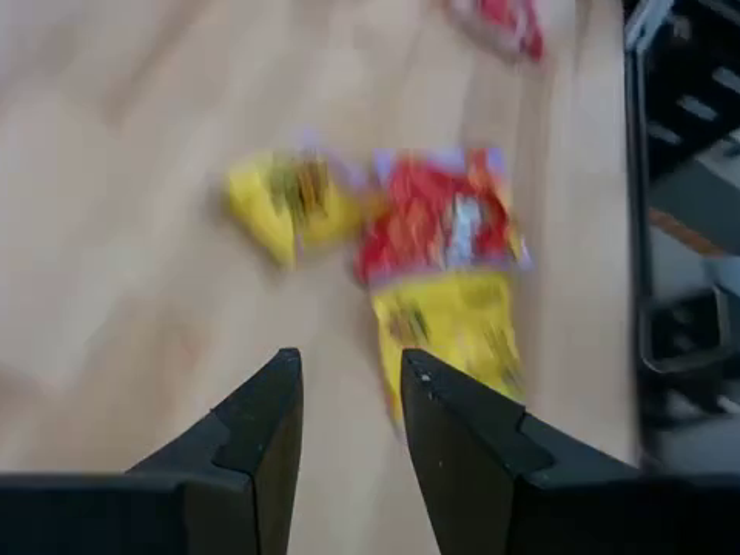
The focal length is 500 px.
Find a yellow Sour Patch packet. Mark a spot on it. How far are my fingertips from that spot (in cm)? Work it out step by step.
Where the fingertips would meet: pixel (354, 369), depth ≈ 11.0 cm
Yellow Sour Patch packet: pixel (298, 202), depth ≈ 24.0 cm
Forward = object depth − fingertip depth = 24.0 − 11.0 = 13.0 cm
Right of the fingertips ≈ -1.5 cm
Down from the fingertips ≈ -5.7 cm
Total distance = √(forward² + right² + down²) = √(13.0² + (-1.5)² + (-5.7)²) = 14.3 cm
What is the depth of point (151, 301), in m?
0.218
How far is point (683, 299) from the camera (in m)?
0.276
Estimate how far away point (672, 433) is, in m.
0.273
